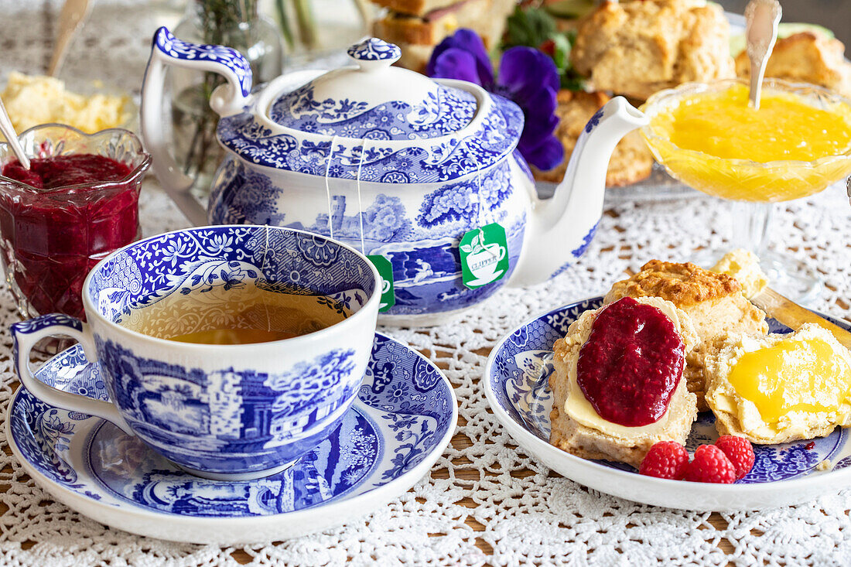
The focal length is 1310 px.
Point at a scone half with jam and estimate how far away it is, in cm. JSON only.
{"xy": [622, 380], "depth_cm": 49.7}
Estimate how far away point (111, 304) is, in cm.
49.2
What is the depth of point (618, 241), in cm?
72.2
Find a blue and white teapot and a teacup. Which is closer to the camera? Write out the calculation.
Blue and white teapot: pixel (390, 171), depth ≈ 55.6 cm
Teacup: pixel (219, 379), depth ≈ 44.4 cm
Compare the depths: 44.4 < 55.6
Answer: teacup
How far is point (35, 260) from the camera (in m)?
0.575
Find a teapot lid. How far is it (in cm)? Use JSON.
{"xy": [374, 100], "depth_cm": 58.6}
